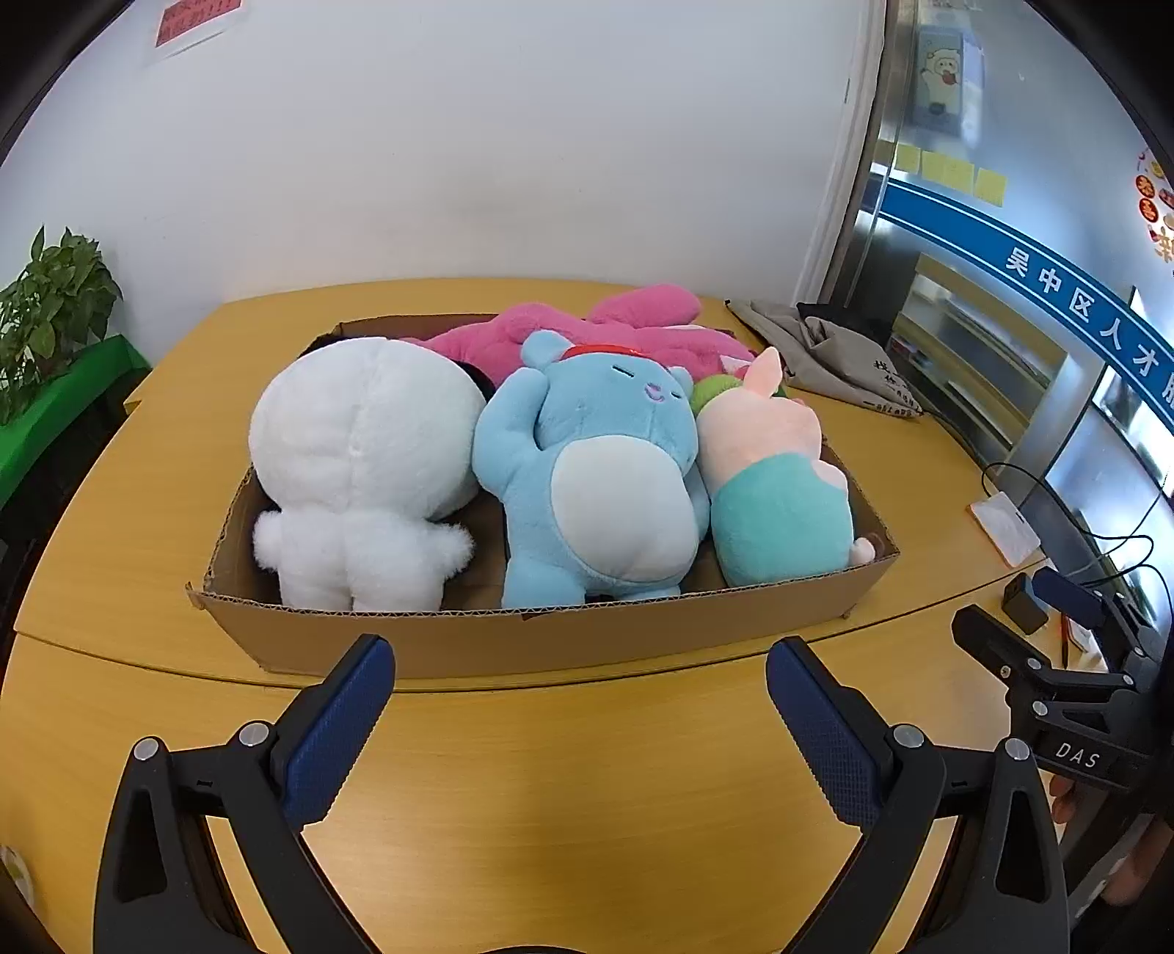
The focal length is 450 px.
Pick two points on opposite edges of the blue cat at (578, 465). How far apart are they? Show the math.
True span ≈ 14.2 cm
Opposite edges: (475, 475), (695, 455)
Span in the image = √((695 − 475)² + (475 − 455)²) = 221 px
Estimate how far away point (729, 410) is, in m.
0.31
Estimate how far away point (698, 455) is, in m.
0.33
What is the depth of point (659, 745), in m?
0.24
